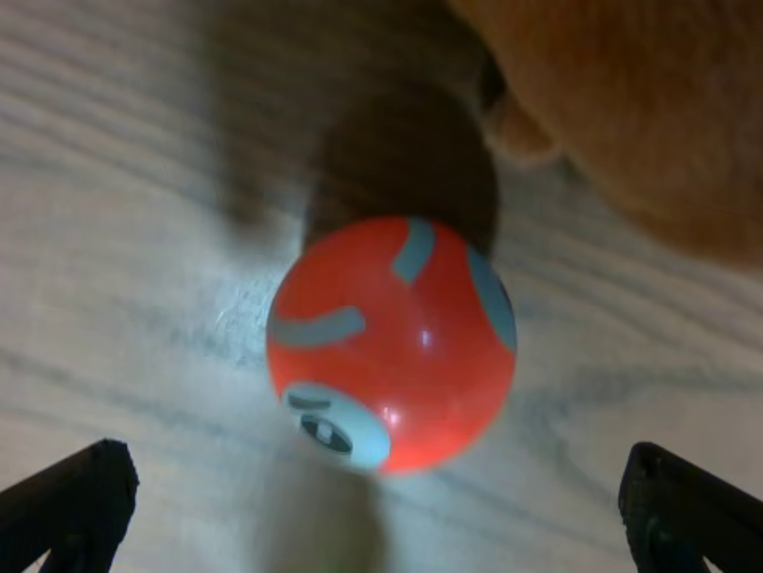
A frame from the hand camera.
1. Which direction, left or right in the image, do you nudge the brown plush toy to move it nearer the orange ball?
Left
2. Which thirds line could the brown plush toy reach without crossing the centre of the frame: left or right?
Right
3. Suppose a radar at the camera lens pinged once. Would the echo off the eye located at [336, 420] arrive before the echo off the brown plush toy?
No
